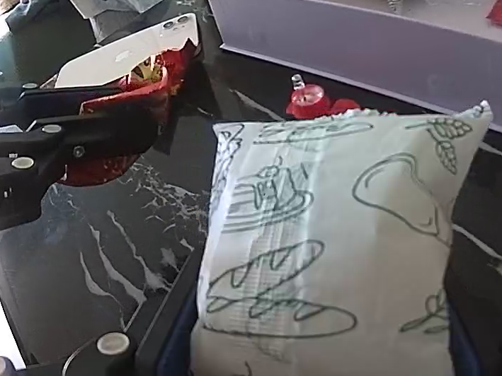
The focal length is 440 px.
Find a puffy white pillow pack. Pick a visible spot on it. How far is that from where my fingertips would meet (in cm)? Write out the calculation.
Where the fingertips would meet: at (319, 265), depth ≈ 12.9 cm
Puffy white pillow pack: at (321, 302), depth ≈ 7.9 cm
Forward = object depth − fingertip depth = 7.9 − 12.9 = -5.0 cm
Right of the fingertips ≈ 0.0 cm
Down from the fingertips ≈ -0.7 cm
Total distance = √(forward² + right² + down²) = √((-5.0)² + 0.0² + (-0.7)²) = 5.0 cm
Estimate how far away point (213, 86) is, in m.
0.31
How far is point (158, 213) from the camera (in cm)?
23.9
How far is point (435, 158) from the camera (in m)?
0.10
